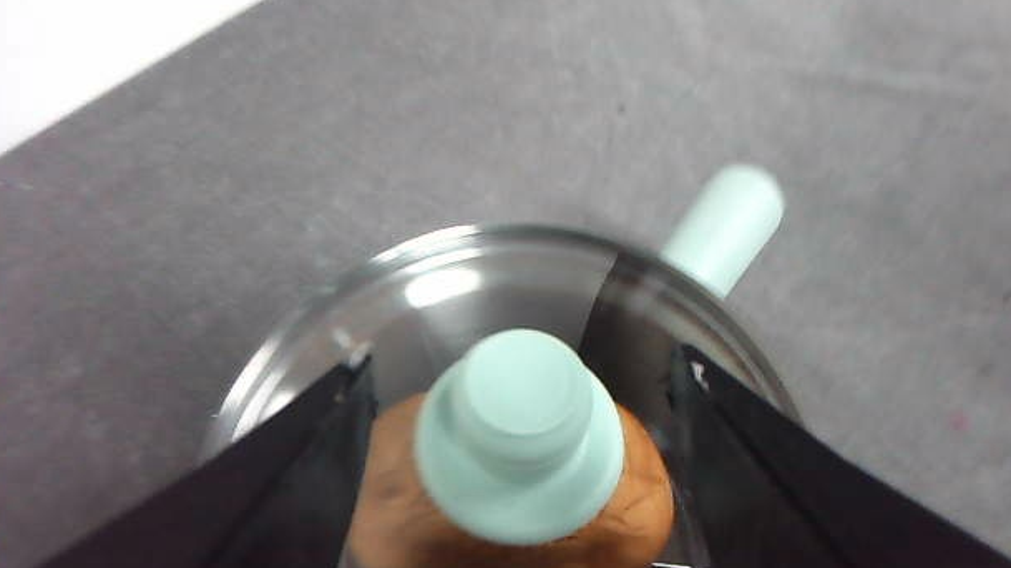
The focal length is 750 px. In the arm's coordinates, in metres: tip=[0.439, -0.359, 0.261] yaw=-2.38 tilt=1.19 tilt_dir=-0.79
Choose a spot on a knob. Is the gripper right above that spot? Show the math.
Knob: pixel (522, 432)
Going straight down, the gripper lands at: (542, 546)
Offset right in the picture ≈ -0.003 m
Offset up in the picture ≈ 0.014 m
Picture right, in the arm's axes = (cos(yaw), sin(yaw)) = (cos(-2.38), sin(-2.38)) = (-0.724, -0.690)
Picture up, in the arm's axes = (-sin(yaw), cos(yaw)) = (0.690, -0.724)
Move = offset right · picture right + offset up · picture up = -0.003 · (-0.724, -0.690) + 0.014 · (0.690, -0.724) = (0.012, -0.008) m
Goal = tip + move = (0.439, -0.359) + (0.012, -0.008) = (0.451, -0.367) m
Distance to move = √(0.012² + (-0.008)²) = 0.014 m
Lined up (within 0.02 m)? 0.014 < 0.02, so yes
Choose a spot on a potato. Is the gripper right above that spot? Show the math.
Potato: pixel (634, 512)
Going straight down, the gripper lands at: (542, 546)
Offset right in the picture ≈ 0.022 m
Offset up in the picture ≈ 0.016 m
Picture right, in the arm's axes = (cos(yaw), sin(yaw)) = (cos(-2.38), sin(-2.38)) = (-0.724, -0.690)
Picture up, in the arm's axes = (-sin(yaw), cos(yaw)) = (0.690, -0.724)
Move = offset right · picture right + offset up · picture up = 0.022 · (-0.724, -0.690) + 0.016 · (0.690, -0.724) = (-0.005, -0.027) m
Goal = tip + move = (0.439, -0.359) + (-0.005, -0.027) = (0.434, -0.386) m
Distance to move = √((-0.005)² + (-0.027)²) = 0.027 m
Lined up (within 0.02 m)? 0.027 ≥ 0.02, so no
